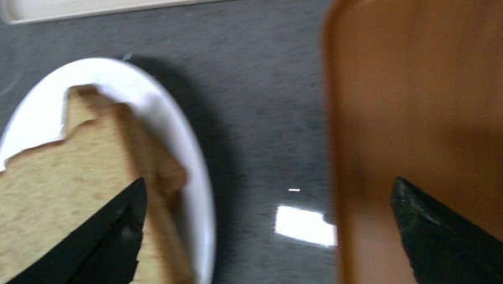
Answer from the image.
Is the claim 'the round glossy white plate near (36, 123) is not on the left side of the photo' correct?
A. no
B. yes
A
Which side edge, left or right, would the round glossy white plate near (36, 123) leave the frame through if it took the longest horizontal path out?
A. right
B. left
A
